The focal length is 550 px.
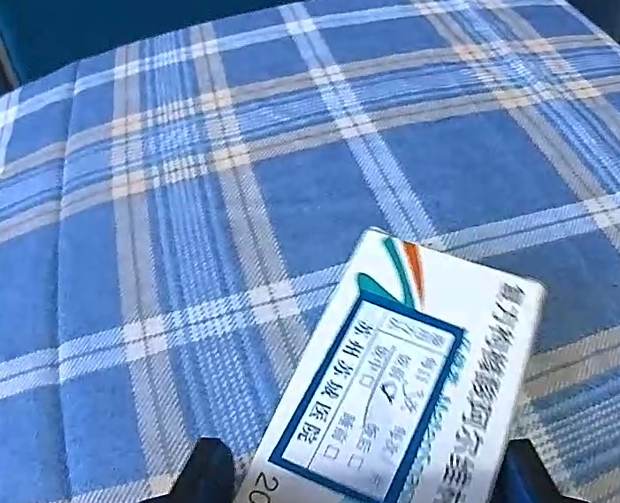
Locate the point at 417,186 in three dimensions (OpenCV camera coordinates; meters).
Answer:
(0.036, -0.022, 0.181)

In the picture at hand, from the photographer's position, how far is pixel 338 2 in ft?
0.890

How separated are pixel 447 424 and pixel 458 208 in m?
0.084

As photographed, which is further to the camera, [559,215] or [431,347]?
[559,215]

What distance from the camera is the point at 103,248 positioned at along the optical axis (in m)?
0.175

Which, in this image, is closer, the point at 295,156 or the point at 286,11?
the point at 295,156

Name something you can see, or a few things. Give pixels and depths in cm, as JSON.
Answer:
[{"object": "white-and-teal cardboard medicine box", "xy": [391, 420], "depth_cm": 11.1}]

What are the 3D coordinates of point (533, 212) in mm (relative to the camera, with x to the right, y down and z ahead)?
(73, -14, 170)

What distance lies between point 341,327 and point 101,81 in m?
0.188

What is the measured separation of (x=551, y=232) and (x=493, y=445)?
0.085 m

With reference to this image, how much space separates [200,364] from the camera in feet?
0.477

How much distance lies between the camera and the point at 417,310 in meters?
0.127

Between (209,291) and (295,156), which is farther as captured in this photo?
(295,156)

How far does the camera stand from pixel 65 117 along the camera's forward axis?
228mm

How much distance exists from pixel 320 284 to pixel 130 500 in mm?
81

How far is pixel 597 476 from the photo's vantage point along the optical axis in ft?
0.377

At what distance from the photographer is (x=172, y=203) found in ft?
0.608

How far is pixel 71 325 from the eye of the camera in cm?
15.7
